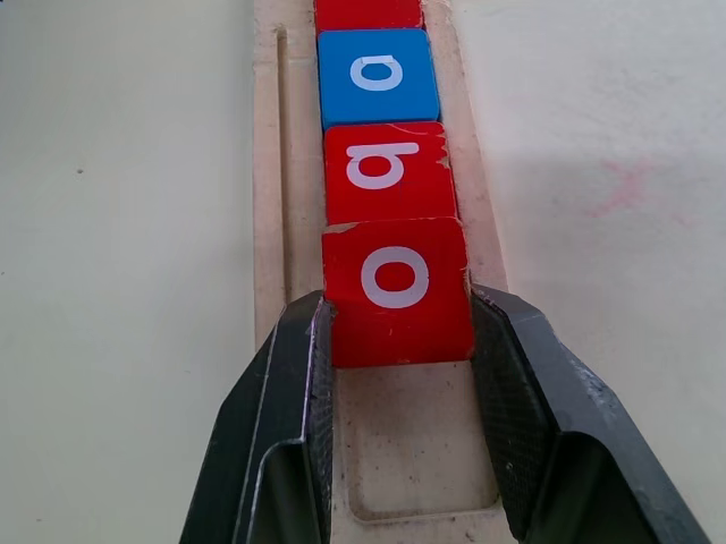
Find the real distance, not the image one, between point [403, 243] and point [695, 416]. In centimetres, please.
7.9
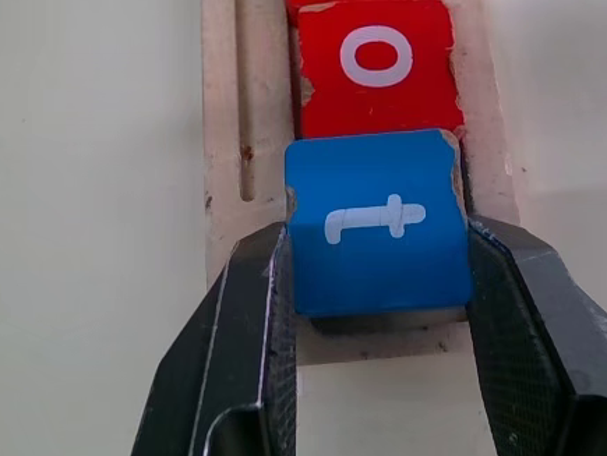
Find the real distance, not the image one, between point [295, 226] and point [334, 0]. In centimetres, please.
5.0
